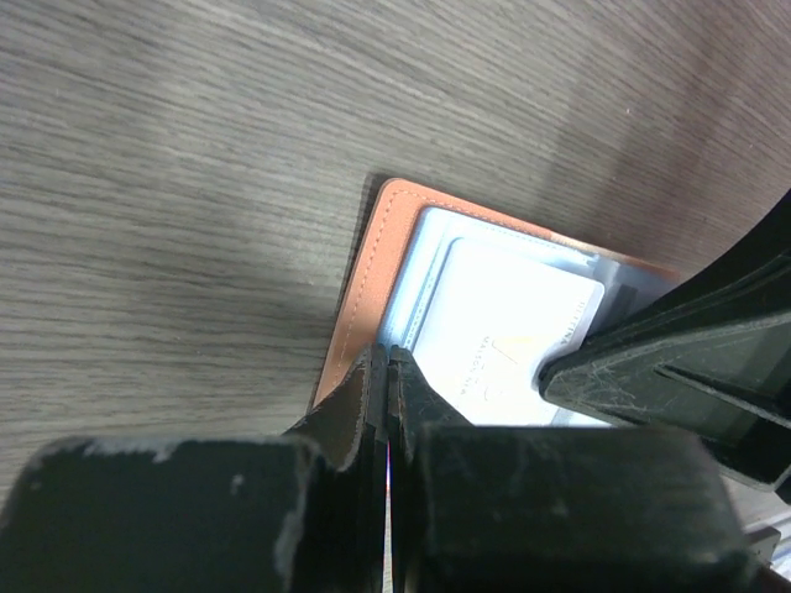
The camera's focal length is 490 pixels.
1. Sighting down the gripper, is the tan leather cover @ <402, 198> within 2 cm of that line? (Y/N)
N
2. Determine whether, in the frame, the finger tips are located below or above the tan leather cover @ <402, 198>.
below
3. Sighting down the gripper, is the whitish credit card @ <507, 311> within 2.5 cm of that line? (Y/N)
N
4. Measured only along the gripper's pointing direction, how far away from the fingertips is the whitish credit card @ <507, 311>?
1.6 cm
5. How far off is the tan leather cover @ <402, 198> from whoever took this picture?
14.1 cm
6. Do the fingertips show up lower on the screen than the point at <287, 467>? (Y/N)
N
